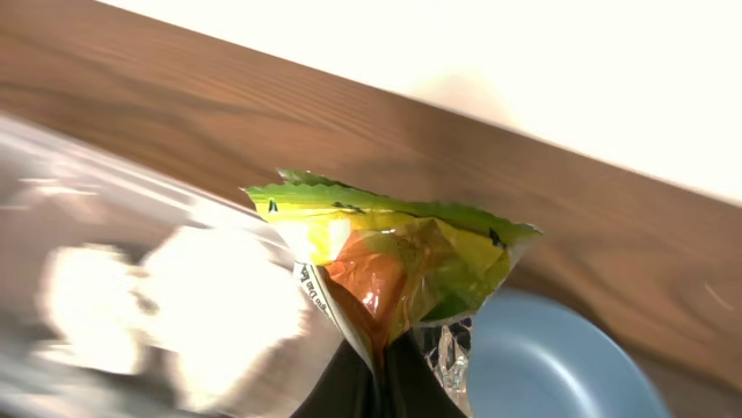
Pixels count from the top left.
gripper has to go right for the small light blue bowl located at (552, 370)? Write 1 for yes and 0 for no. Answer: 1
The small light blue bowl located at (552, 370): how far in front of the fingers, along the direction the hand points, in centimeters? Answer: 12.4 centimeters.
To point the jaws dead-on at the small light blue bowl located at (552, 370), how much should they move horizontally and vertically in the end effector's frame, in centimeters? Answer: Right by 13.2 centimeters, down by 15.4 centimeters.
